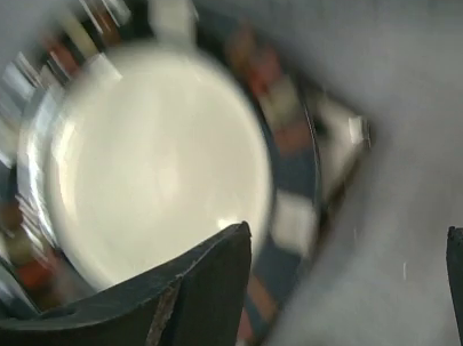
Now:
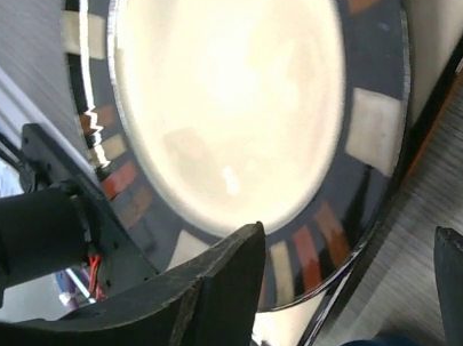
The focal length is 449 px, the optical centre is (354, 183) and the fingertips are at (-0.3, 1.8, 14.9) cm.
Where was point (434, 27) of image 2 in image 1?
[329, 162]
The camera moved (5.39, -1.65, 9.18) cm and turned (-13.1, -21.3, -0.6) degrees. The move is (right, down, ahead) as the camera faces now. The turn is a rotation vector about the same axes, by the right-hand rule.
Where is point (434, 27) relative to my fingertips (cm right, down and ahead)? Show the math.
Match in image 1: (329, 162)
Lens distortion: small
With the camera's turn undone = (329, 162) rotated by (13.1, 21.3, 0.6) degrees = (505, 52)
Parallax in x = 505 - 434 = 71 px
Pixels from centre = 505 - 354 = 151 px
Depth = (focal length × move right - pixels from centre × move ahead) / parallax = (449 × 5.39 - 151 × 9.18) / 71 = (2420.11 - 1386.18) / 71 = 1033.93 / 71 = 14.6 cm
Right of the camera = (x - centre x) × depth / focal length = (434 - 354) × 14.6 / 449 = 2.6 cm
Down from the camera = (y - centre y) × depth / focal length = (27 - 183) × 14.6 / 449 = -5.1 cm
From the fingertips = (right, down, depth) - fingertips = (2.6, -5.1, 14.6) - (-0.3, 1.8, 14.9) = (2.9, -6.9, -0.3) cm
Would the fingertips close on that exact spot? no
